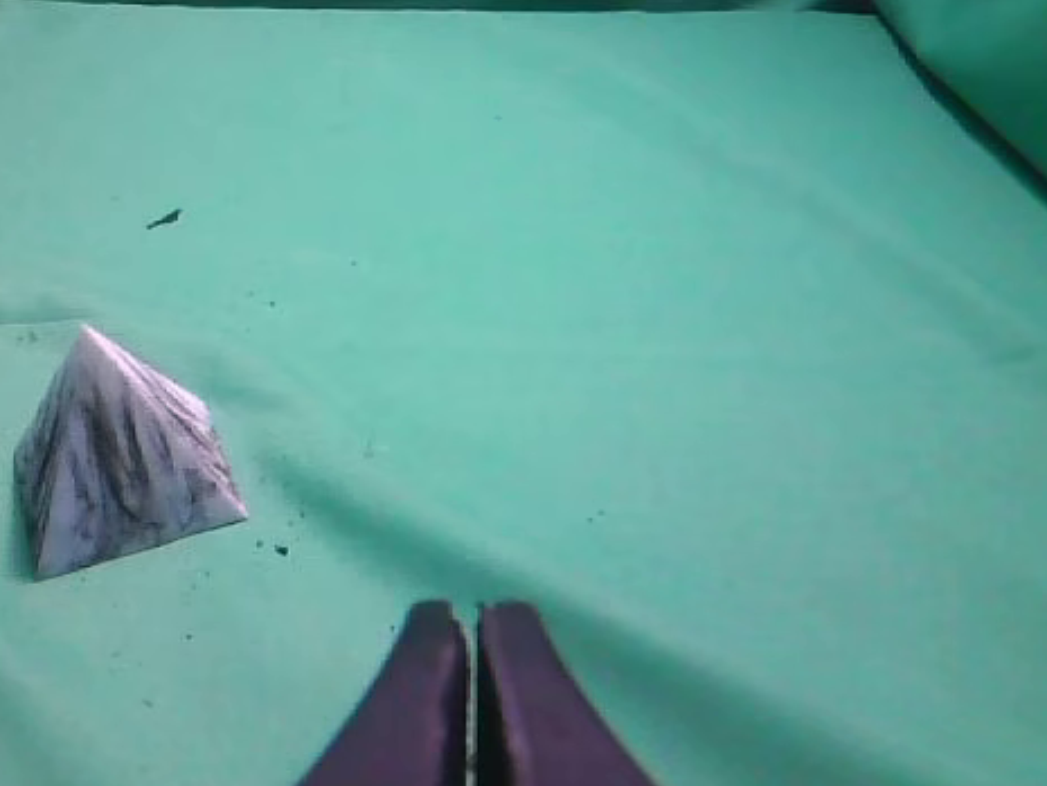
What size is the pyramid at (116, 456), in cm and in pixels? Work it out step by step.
Physical span ≈ 6.3 cm
Edge pixels: (81, 335), (143, 547)
Span in pixels = √((143 - 81)² + (547 - 335)²) = 221 px
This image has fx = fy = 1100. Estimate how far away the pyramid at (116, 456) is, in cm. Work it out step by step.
Depth = focal length × physical span / span in pixels = 1100 × 6.3 / 221 = 31.4 cm
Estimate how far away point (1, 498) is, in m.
0.335
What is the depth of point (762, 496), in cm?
33.5
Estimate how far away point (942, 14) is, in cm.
57.8
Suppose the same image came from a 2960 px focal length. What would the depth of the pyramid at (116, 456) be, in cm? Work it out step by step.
Depth = focal length × physical span / span in pixels = 2960 × 6.3 / 221 = 84.4 cm
